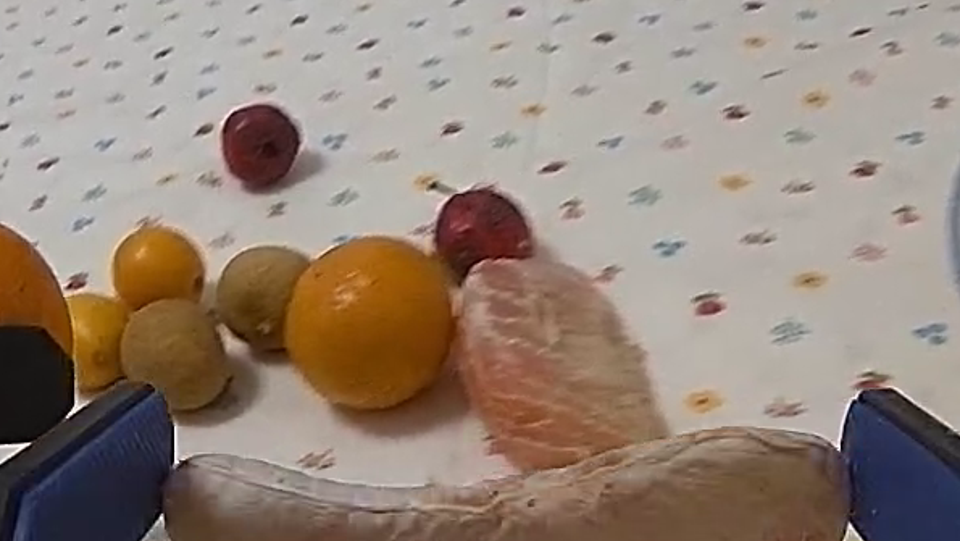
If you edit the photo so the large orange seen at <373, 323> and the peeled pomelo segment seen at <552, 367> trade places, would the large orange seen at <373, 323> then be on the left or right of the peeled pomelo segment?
right
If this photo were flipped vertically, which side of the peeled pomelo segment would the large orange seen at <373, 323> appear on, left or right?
left
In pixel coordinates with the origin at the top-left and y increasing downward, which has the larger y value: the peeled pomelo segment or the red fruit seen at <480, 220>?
the peeled pomelo segment
